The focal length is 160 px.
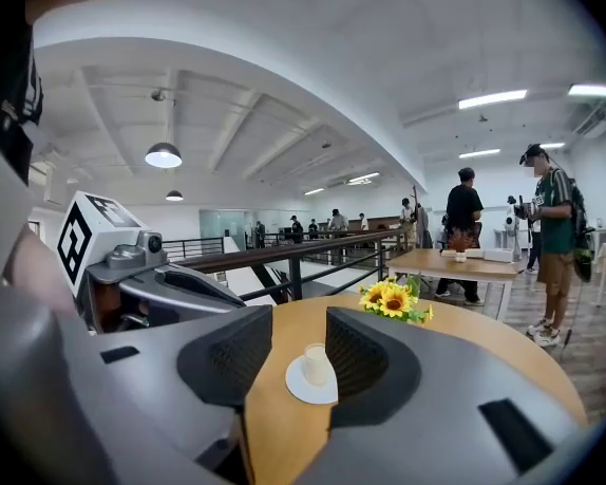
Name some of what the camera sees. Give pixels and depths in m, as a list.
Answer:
- cup [314,361]: 0.313 m

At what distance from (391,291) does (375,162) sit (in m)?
5.553

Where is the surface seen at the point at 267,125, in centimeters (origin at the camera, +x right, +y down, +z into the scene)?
(-83.7, -276.9, 318.2)

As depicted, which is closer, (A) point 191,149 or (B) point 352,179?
(A) point 191,149

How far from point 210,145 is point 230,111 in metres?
1.646

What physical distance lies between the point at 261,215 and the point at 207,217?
2179 millimetres

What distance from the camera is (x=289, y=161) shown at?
16.038 feet

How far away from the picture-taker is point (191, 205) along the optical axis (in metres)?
5.223

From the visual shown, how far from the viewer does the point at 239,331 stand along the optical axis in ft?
0.225

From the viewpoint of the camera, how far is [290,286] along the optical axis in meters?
0.967

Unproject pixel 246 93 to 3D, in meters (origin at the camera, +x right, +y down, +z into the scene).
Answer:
(-1.041, -2.729, 2.153)

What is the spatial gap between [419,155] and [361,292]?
5.683 m

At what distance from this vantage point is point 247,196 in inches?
252.01

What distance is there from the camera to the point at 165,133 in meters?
2.509

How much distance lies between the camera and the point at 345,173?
220.62 inches

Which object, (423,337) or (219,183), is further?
(219,183)

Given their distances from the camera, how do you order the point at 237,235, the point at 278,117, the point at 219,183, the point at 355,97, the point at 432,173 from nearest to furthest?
the point at 355,97 < the point at 278,117 < the point at 432,173 < the point at 219,183 < the point at 237,235

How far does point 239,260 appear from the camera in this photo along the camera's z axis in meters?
0.744
